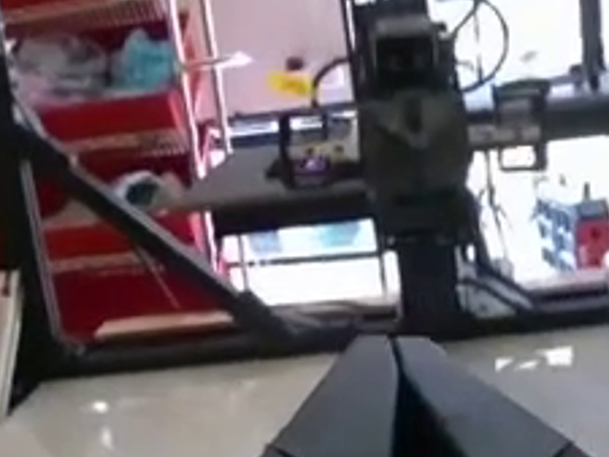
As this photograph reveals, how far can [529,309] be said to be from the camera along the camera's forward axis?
2.487 feet

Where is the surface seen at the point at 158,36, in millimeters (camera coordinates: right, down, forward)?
(-436, -576, 2621)

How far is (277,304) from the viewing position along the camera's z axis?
2.782ft

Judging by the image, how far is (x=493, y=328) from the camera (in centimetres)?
76.9

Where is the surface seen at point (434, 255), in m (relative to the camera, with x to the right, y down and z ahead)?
(0.113, 0.023, 0.760)

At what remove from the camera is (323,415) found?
3.21 inches

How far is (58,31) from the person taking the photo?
2549mm

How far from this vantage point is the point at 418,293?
0.769 metres

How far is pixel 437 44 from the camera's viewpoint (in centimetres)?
61.6

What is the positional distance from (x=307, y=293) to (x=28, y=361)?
10.64 inches

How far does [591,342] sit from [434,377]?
2.171ft

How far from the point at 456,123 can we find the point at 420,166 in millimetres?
39

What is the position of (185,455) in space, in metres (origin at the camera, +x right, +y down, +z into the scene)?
(-0.081, 0.156, 0.602)

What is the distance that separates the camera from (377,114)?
0.602 m

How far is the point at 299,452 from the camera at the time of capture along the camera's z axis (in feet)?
0.241

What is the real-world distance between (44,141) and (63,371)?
0.691ft
